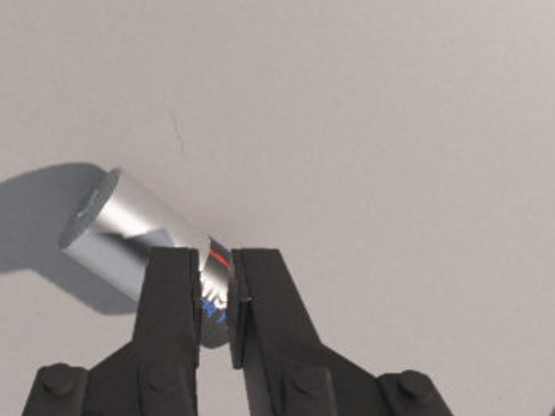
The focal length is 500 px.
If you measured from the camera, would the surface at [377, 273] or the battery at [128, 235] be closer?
The battery at [128, 235]
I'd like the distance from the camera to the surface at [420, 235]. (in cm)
16.0 centimeters
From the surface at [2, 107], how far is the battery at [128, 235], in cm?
4.8 centimeters
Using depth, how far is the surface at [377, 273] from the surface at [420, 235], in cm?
1.7 centimeters
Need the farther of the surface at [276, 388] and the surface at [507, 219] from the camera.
The surface at [507, 219]
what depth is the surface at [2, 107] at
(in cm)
11.5 centimeters
